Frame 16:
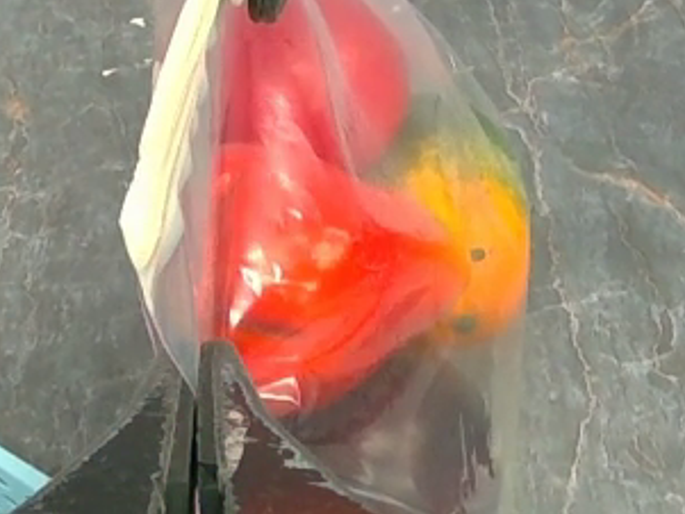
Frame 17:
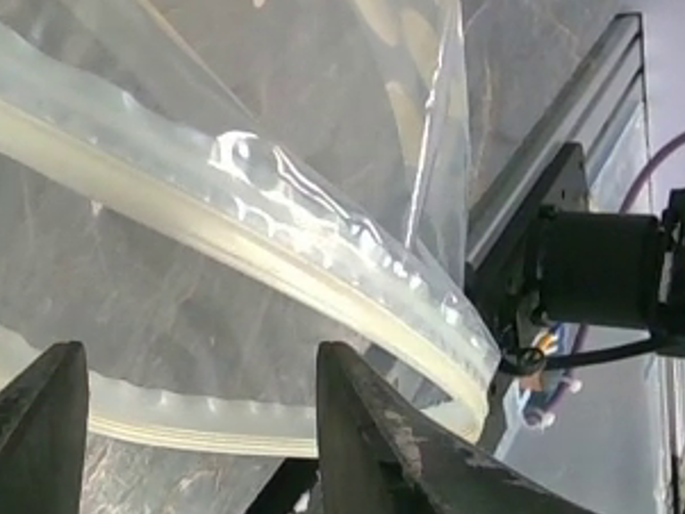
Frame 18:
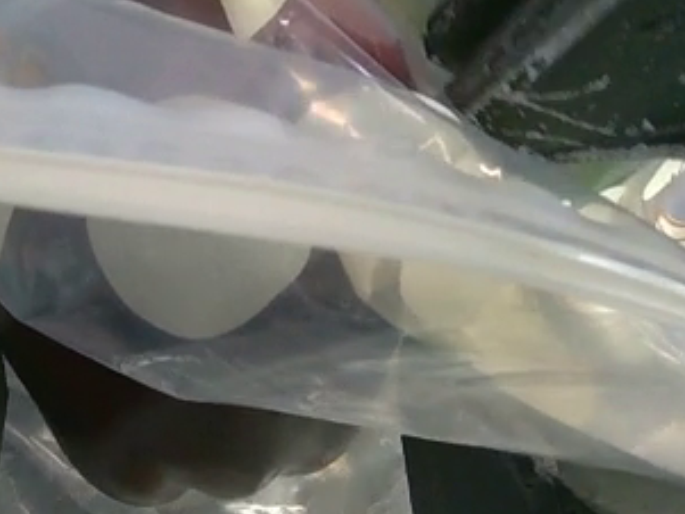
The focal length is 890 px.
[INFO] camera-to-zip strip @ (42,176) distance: 0.07 meters
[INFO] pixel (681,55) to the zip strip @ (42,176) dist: 0.08 meters
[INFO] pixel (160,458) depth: 0.13 meters
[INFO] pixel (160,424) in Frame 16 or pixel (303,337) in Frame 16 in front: pixel (160,424) in Frame 16
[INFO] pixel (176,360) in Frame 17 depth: 0.25 meters
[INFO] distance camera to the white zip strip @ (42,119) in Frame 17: 0.08 meters
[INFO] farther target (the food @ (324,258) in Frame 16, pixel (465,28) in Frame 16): pixel (465,28) in Frame 16
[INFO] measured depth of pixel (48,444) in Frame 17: 0.11 meters
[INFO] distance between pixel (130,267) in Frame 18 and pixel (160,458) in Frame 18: 0.03 meters
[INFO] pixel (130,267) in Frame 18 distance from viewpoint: 0.11 meters
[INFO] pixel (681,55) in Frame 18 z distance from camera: 0.11 meters
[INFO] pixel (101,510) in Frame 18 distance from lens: 0.17 meters
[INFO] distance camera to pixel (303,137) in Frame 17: 0.30 meters
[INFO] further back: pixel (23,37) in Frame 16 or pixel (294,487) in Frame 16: pixel (23,37) in Frame 16
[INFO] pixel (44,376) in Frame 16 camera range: 0.37 meters
